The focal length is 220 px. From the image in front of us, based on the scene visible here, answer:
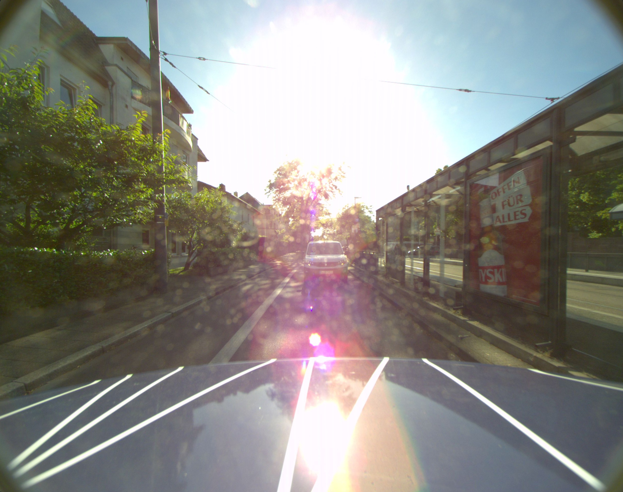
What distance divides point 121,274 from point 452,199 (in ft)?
25.7

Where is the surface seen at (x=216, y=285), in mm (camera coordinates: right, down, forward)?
(-3865, 1468, 8784)

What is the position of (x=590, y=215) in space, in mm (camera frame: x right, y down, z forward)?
(34392, -4037, 27066)

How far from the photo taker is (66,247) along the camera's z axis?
5.94 metres

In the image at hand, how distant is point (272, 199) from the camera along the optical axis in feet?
131

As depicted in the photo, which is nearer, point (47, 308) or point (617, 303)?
point (47, 308)

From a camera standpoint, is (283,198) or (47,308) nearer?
(47,308)

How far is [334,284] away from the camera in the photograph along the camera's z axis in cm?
916

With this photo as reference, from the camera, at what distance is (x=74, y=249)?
671cm

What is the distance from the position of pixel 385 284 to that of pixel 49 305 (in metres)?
7.95

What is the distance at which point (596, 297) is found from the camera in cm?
725

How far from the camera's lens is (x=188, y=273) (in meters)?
11.4

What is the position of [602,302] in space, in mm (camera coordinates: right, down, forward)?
(8686, 1605, 6549)

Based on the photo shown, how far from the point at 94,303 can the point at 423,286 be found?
23.7 ft

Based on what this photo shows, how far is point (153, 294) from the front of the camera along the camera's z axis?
6.28 m

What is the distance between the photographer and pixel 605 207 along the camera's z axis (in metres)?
26.3

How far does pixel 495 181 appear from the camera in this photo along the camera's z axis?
300 cm

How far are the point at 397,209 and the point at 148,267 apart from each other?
7.52 metres

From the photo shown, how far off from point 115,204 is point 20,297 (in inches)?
126

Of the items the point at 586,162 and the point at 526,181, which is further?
the point at 586,162

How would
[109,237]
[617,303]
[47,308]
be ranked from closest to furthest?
[47,308], [617,303], [109,237]

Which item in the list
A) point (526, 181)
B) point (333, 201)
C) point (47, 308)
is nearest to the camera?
point (526, 181)

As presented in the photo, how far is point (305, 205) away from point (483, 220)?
33.8 meters
